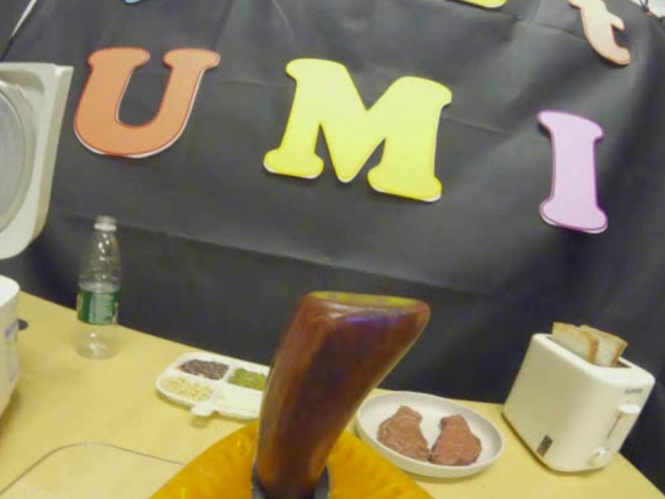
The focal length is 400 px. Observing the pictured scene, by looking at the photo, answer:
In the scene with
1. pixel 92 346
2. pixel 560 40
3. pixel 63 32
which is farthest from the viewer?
pixel 560 40

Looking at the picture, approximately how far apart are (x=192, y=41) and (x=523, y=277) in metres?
0.918

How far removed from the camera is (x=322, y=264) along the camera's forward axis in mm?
740

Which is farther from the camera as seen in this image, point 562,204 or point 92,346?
point 562,204

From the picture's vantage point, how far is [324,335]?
7.6cm

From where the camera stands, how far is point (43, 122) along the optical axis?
0.895 ft

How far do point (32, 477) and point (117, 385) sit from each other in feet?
0.733

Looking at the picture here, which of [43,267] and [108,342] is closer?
[108,342]

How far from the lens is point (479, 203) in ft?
2.442

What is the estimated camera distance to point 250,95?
72.4cm

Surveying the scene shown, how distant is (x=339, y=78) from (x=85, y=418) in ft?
2.644

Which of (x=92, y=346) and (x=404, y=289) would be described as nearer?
(x=92, y=346)

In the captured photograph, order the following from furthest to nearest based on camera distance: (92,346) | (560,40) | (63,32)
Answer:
(560,40)
(63,32)
(92,346)

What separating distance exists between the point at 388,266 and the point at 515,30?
2.502 feet

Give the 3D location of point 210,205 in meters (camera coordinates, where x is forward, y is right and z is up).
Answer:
(0.725, -0.235, 0.099)

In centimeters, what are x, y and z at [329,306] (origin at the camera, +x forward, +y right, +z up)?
(8.0, 0.0, -1.3)

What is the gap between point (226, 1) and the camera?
0.713 m

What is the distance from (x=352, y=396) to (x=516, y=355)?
0.802 meters

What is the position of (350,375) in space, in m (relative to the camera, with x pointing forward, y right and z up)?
(0.079, 0.004, -0.031)

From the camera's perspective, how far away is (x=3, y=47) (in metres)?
0.581

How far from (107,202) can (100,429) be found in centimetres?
55.9

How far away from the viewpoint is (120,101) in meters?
0.701

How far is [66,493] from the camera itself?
0.196 m
